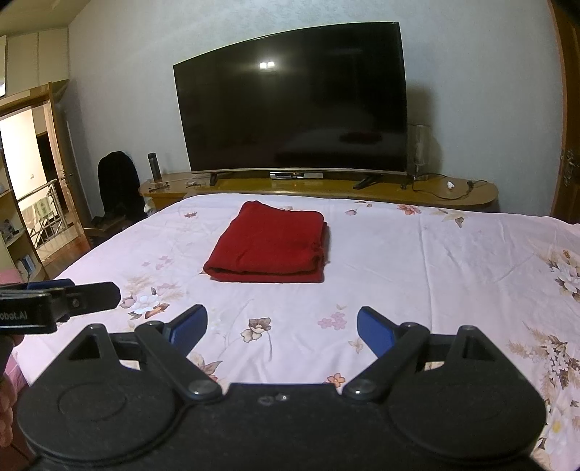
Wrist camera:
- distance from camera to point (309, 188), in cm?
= 116.3
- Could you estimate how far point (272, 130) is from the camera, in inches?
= 46.5
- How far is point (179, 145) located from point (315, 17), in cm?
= 123.5
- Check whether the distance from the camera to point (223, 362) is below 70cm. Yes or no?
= Yes
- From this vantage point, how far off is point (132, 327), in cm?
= 39.5
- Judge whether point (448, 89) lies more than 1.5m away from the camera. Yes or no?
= No
